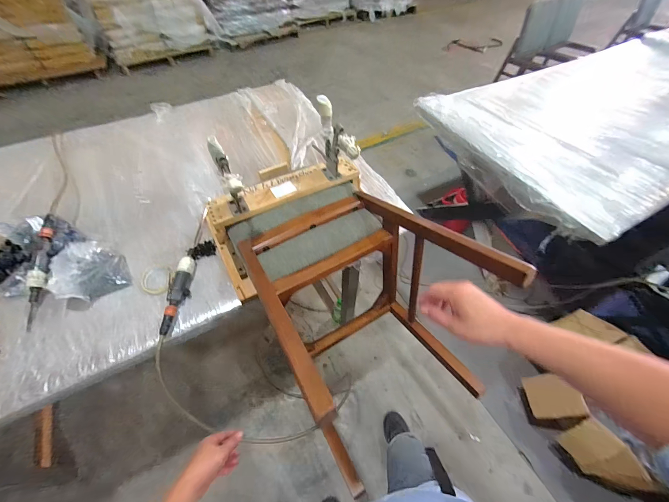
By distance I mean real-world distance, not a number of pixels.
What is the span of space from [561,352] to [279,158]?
1.08m

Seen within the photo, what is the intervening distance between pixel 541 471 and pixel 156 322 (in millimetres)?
1601

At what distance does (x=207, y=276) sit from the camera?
834 mm

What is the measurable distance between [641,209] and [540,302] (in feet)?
2.38

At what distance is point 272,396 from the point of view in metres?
1.29

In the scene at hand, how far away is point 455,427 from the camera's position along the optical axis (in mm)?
1270

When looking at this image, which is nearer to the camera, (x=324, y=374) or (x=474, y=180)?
(x=324, y=374)

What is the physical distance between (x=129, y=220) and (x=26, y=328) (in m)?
0.39

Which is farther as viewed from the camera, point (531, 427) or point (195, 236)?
point (531, 427)

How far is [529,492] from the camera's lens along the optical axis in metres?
1.10

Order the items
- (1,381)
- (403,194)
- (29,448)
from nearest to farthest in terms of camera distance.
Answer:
(1,381) < (29,448) < (403,194)

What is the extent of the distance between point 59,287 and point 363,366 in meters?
1.17

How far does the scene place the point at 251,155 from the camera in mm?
1166

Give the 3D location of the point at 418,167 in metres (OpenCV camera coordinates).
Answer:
(0.697, -0.693, 2.350)

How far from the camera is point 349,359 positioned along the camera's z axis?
4.585 feet

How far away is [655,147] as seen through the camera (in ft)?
4.14

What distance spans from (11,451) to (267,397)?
0.97 m

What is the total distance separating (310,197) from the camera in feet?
2.95

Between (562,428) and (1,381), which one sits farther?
(562,428)

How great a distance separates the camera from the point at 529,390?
1.21m

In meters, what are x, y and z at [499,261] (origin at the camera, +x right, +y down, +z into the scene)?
(0.319, 0.020, 0.546)

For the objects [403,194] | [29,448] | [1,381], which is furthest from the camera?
[403,194]

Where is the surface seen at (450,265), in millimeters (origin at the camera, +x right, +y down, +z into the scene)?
(670, 86, 1638)
